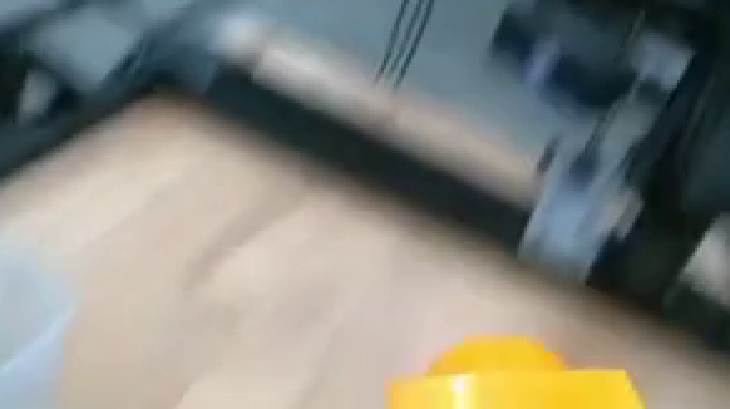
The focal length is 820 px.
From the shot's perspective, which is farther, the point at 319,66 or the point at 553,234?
the point at 319,66

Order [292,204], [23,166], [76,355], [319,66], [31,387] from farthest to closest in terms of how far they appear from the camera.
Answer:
[319,66]
[292,204]
[23,166]
[76,355]
[31,387]

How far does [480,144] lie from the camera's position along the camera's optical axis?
67.6 centimetres

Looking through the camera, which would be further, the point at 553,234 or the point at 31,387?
the point at 553,234

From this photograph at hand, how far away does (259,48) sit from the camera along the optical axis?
686mm

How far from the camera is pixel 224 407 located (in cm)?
38.2

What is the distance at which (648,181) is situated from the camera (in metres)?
0.532

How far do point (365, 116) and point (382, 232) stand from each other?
0.434 ft

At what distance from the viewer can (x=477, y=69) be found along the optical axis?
3.199 metres

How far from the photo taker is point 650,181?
1.738 feet

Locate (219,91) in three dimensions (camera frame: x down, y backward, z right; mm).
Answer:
(-77, -598, -101)

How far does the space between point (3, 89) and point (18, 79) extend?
0.013m

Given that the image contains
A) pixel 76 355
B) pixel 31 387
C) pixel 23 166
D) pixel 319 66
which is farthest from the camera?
pixel 319 66

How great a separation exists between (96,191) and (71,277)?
7.7 centimetres

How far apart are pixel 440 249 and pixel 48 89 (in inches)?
10.39

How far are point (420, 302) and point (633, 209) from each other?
16.9 centimetres

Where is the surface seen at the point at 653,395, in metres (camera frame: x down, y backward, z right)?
(0.118, -0.484, 0.181)

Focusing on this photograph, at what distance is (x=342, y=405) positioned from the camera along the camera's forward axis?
404 mm

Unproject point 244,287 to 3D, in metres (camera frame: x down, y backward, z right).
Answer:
(0.047, -0.457, -0.066)

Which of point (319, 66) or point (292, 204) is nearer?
point (292, 204)

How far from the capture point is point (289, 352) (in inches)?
16.71

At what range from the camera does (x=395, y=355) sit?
44.6 cm

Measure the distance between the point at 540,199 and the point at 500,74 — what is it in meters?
2.707
